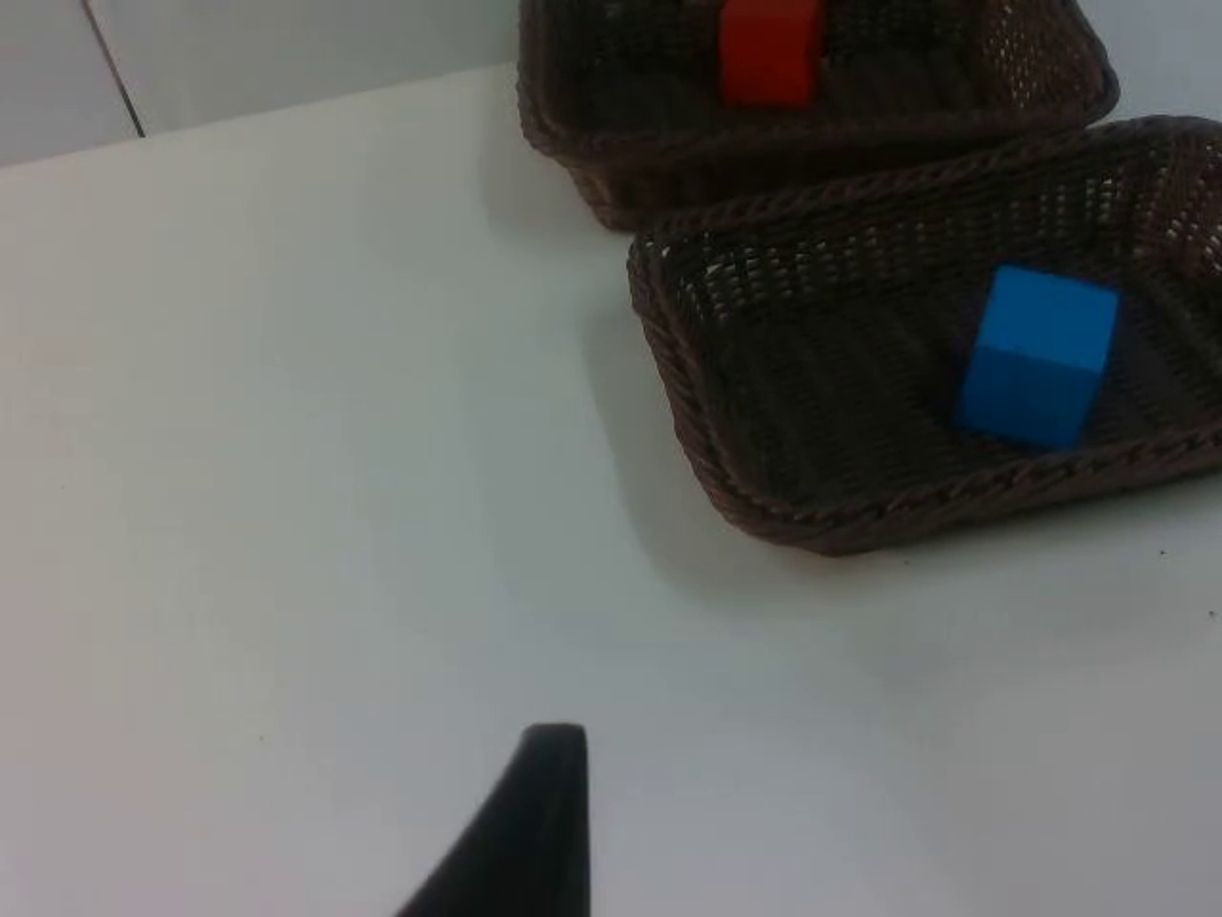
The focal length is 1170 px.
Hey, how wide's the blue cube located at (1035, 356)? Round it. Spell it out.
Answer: five centimetres
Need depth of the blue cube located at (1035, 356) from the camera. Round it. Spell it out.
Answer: forty-six centimetres
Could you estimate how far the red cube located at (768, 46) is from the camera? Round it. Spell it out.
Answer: sixty-three centimetres
